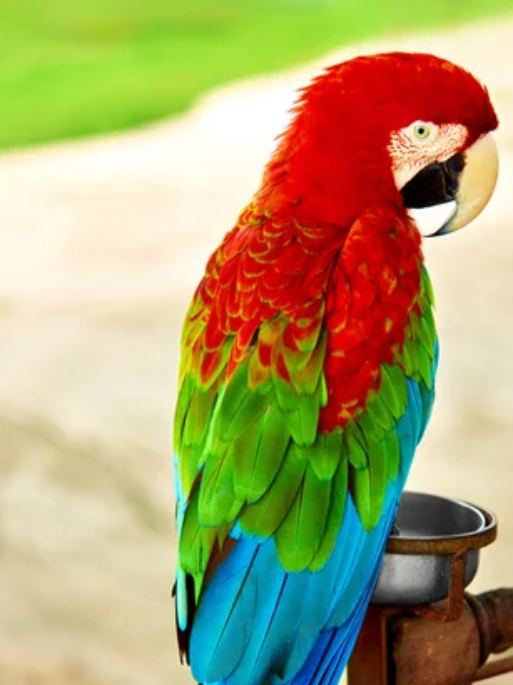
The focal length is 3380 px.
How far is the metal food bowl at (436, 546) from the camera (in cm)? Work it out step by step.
Endpoints: (447, 498), (415, 606)
Physical size ≈ 7.4 cm
Size in pixels = sqrt((447 - 415)^2 + (606 - 498)^2) = 113 px
Depth = focal length * physical size / size in pixels = 3380 * 7.4 / 113 = 221.3 cm
